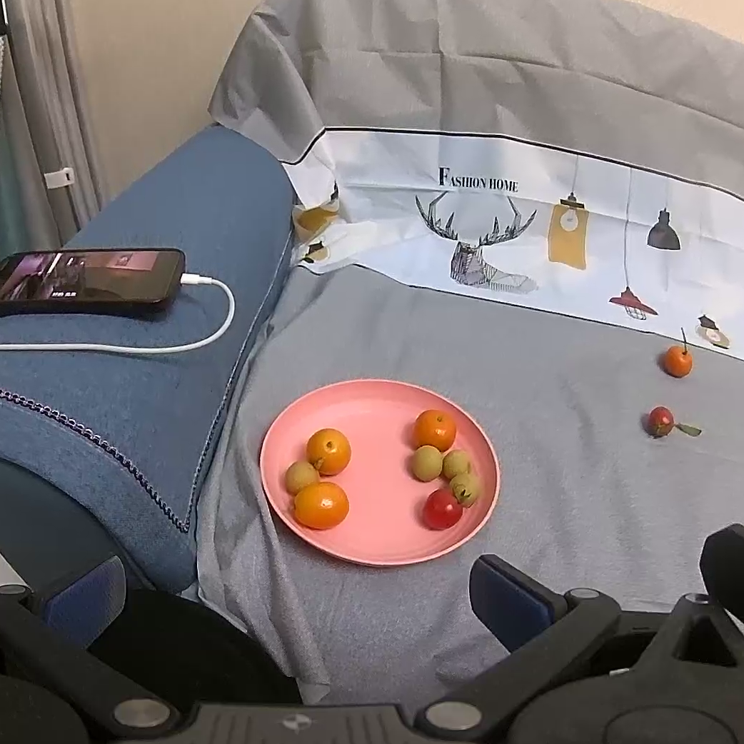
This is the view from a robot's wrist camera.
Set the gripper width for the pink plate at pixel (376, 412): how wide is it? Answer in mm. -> Approximately 201 mm.
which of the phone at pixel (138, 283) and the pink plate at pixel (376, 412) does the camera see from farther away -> The pink plate is the farther one.
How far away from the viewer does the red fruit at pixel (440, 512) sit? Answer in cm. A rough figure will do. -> Close to 40 cm.
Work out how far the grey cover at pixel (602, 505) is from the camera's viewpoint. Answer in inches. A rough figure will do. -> The depth is 17 in.
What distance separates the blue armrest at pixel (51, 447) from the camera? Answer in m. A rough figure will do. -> The camera is 0.28 m from the blue armrest at pixel (51, 447).
